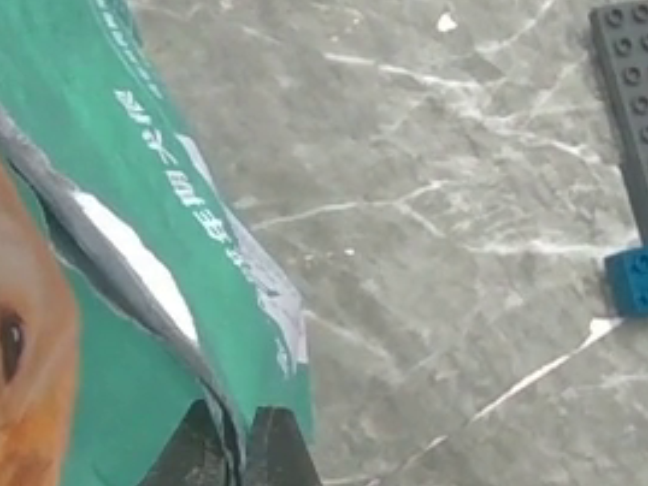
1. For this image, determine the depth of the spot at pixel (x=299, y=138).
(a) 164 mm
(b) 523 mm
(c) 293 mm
b
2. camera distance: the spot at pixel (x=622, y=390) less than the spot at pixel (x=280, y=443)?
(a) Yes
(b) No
b
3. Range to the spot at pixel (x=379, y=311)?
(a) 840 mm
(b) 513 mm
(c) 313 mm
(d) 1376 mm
b
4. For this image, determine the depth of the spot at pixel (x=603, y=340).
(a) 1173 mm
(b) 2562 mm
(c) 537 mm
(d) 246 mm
c
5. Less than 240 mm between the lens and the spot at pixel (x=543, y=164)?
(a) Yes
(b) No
b
